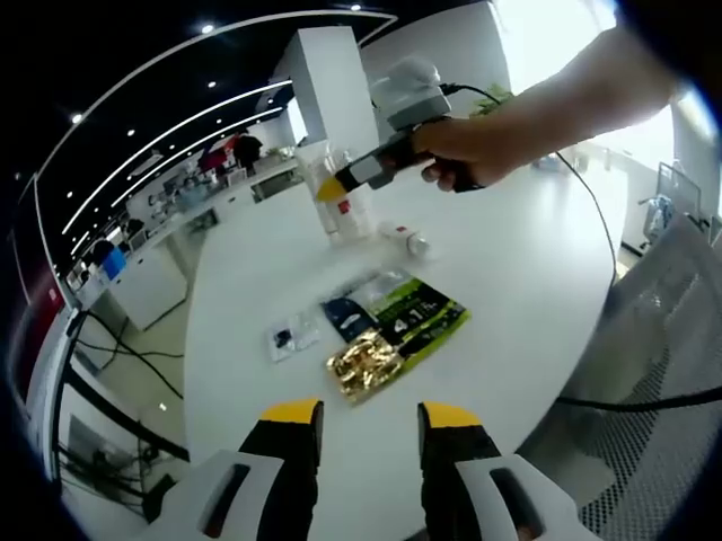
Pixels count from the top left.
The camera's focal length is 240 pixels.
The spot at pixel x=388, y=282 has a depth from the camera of 0.30 meters.
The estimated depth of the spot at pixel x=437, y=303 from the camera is 0.26 meters.
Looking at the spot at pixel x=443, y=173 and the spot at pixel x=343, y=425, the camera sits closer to the spot at pixel x=343, y=425.
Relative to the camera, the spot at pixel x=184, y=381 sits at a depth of 0.24 meters.
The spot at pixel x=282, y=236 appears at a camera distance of 0.53 meters.
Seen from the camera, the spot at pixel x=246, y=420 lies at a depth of 0.19 meters.
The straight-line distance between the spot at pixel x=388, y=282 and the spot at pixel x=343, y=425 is 0.18 meters.
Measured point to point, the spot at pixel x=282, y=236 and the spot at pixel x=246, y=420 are 0.43 meters apart.
